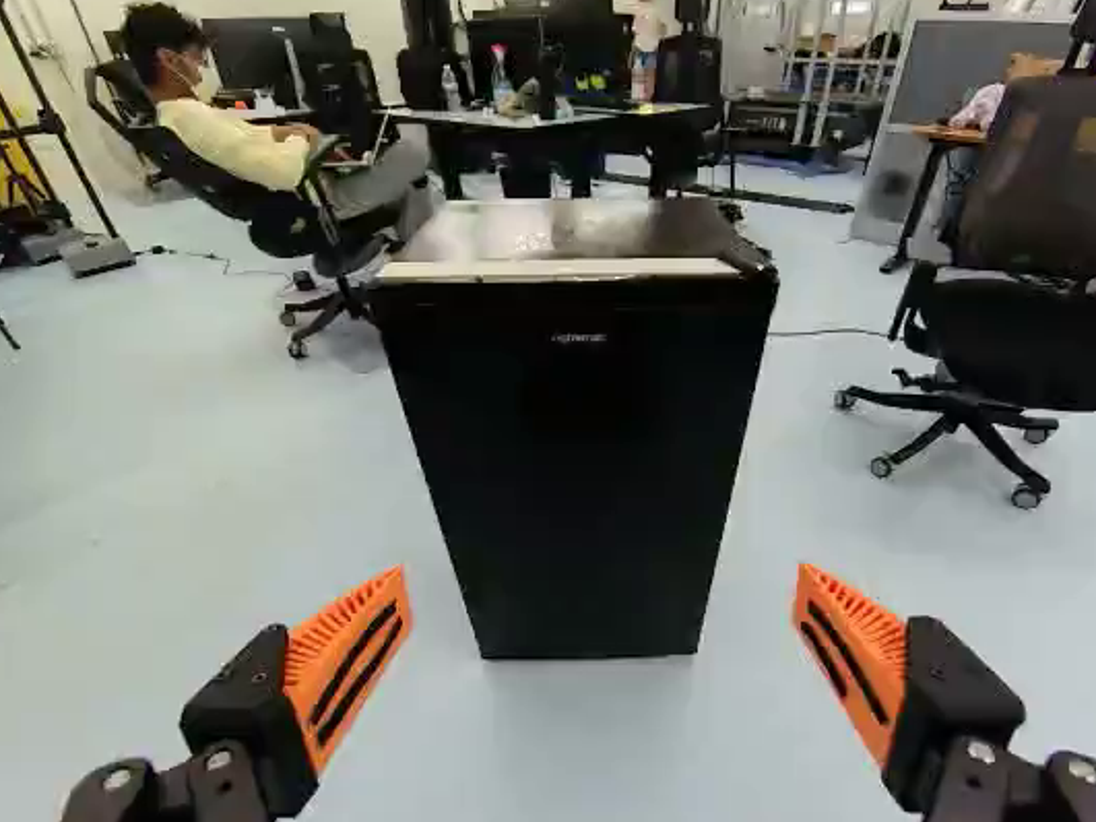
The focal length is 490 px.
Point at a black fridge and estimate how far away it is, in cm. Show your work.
Location: (572, 469)
Edge pixels: (409, 428), (746, 428)
Apparent span = 746 − 409 = 337 px
True span ≈ 45.7 cm
Distance from the camera = focal length × true span ÷ apparent span = 490 × 45.7 ÷ 337 = 66.4 cm
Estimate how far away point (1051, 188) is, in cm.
123.0
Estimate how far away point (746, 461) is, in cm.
155.1
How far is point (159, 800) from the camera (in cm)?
10.0
